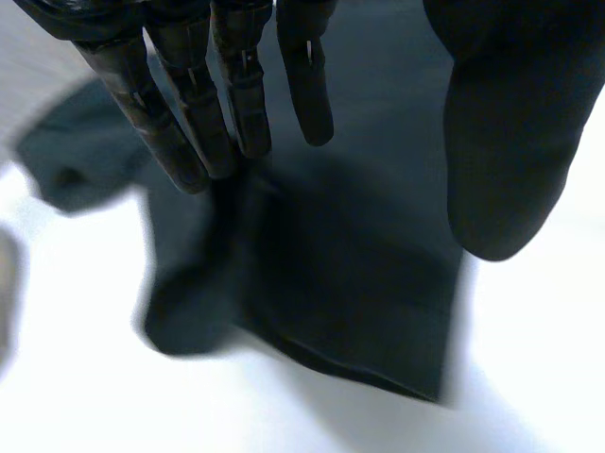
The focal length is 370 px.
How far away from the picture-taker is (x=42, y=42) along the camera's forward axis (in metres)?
0.588

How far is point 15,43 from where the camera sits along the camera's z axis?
568 mm

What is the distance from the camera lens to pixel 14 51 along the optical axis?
570mm

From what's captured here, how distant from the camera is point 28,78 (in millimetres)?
593
